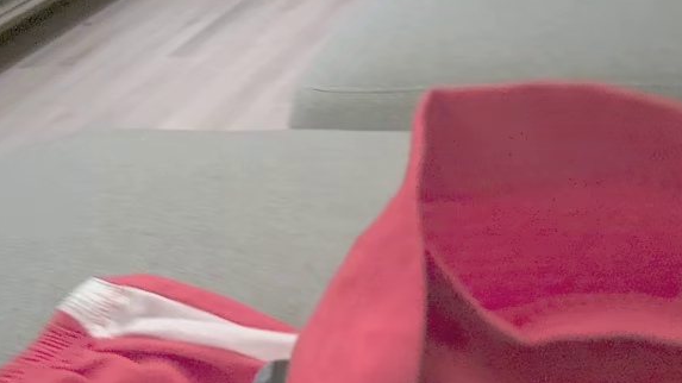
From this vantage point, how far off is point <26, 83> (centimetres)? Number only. 209.2
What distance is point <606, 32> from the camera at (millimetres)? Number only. 519
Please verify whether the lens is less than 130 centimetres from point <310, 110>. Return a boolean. true
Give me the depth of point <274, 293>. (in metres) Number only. 0.275
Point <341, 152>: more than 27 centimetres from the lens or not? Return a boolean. true
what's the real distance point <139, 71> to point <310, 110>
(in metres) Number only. 1.441
